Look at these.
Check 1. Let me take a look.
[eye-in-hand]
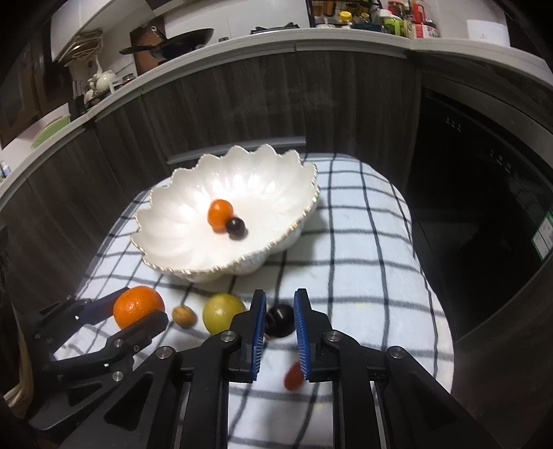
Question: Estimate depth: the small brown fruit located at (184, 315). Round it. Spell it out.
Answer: Twenty-one centimetres.

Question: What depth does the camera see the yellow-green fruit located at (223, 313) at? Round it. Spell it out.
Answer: Nineteen centimetres.

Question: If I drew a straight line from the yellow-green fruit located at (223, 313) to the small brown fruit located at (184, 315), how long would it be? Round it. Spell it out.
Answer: Six centimetres.

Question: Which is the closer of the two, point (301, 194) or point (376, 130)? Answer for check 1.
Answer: Point (301, 194).

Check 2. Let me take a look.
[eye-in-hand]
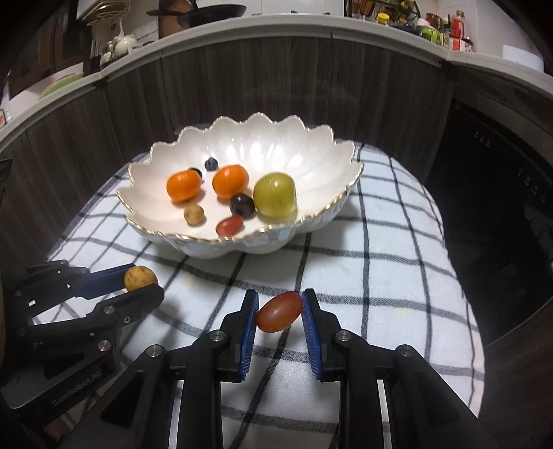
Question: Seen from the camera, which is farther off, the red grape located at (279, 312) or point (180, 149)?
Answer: Point (180, 149).

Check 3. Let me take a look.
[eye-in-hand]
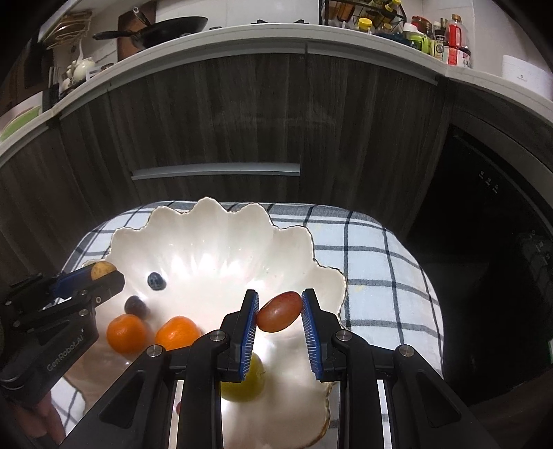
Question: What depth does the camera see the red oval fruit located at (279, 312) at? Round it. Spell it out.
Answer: Eleven centimetres.

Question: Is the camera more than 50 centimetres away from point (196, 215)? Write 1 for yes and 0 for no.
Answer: 0

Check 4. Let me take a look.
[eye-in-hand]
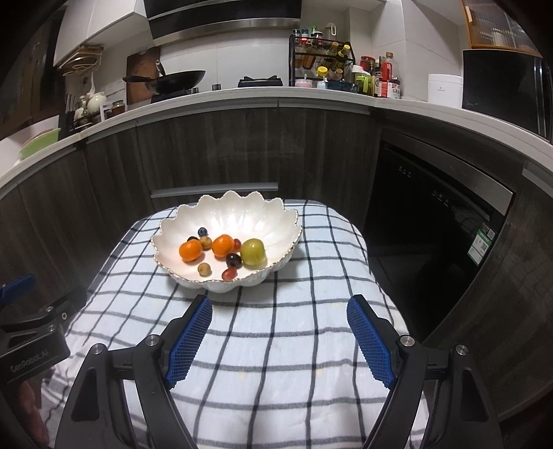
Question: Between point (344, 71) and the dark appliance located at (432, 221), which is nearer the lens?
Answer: The dark appliance located at (432, 221).

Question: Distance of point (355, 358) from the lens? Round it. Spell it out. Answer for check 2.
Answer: Six centimetres.

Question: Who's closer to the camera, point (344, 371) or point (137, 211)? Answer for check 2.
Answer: Point (344, 371).

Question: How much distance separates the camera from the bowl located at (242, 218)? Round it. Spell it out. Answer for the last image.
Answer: Forty-nine centimetres.

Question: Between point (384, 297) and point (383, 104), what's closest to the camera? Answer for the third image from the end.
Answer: Point (384, 297).

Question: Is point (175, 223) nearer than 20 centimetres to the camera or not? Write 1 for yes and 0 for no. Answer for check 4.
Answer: 0

